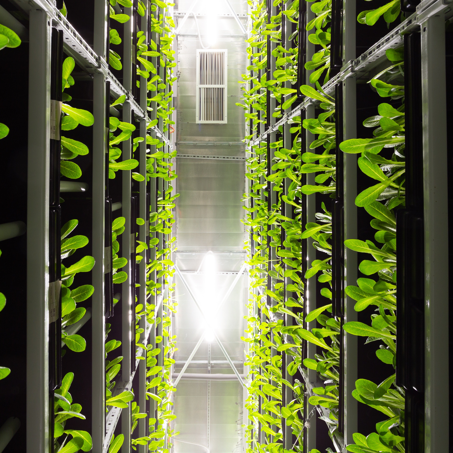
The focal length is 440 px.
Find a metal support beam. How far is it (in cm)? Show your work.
Pixel: (211, 330)
Edge pixels: (174, 267), (245, 389)
Size in the image = √((245 − 174)² + (389 − 267)²) = 141 px
Physical size ≈ 127.2 cm
Depth = focal length × physical size / size in the image = 440 × 127.2 / 141 = 396.9 cm
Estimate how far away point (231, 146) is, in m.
4.351
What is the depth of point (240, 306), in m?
4.388
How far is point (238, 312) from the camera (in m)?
4.380
